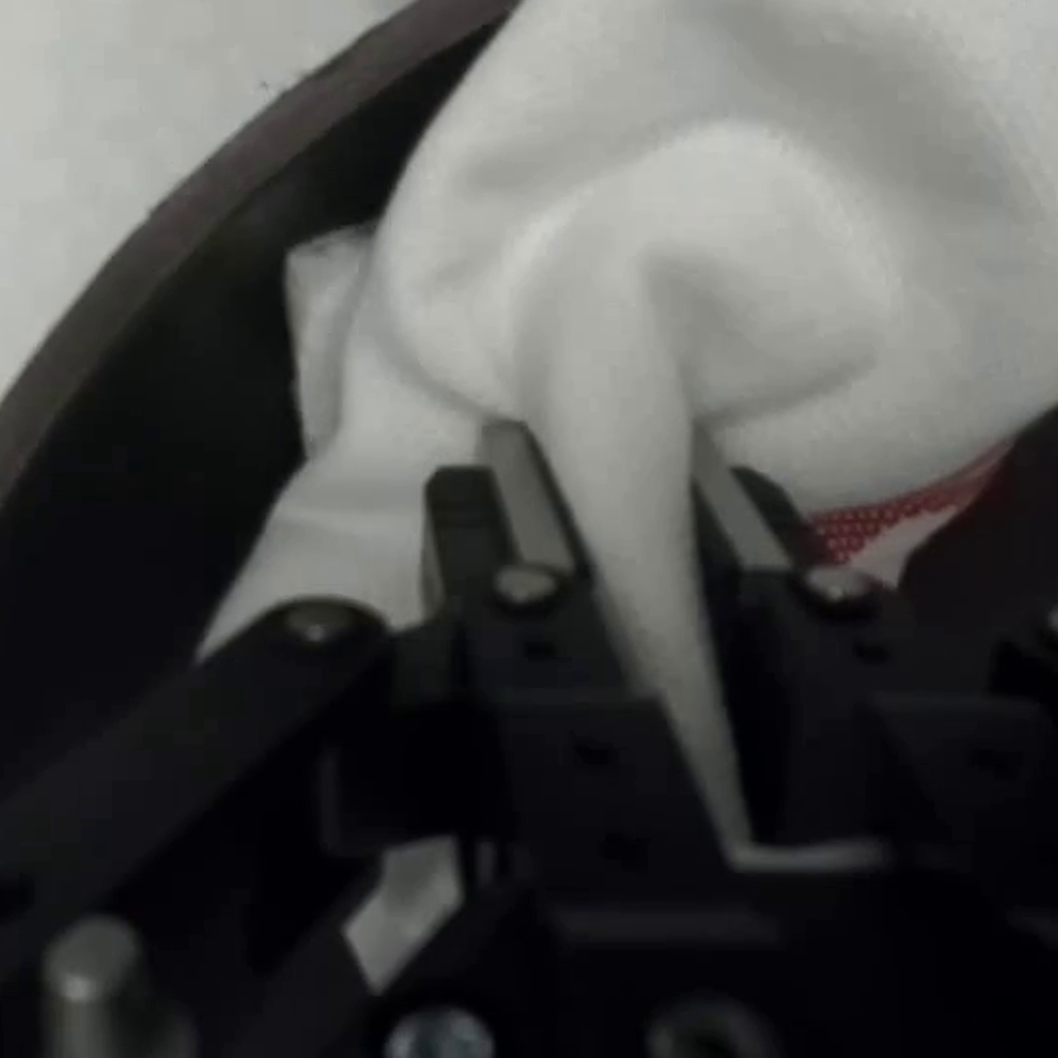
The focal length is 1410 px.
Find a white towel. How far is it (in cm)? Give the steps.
Pixel: (785, 212)
Opposite edges: (442, 113), (899, 494)
Apparent span = √((899 - 442)² + (494 - 113)²) = 595 px
Physical span ≈ 6.6 cm
Depth = focal length × physical span / apparent span = 1410 × 6.6 / 595 = 15.6 cm
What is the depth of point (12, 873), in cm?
9.1
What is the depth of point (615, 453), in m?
0.14
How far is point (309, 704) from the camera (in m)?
0.11
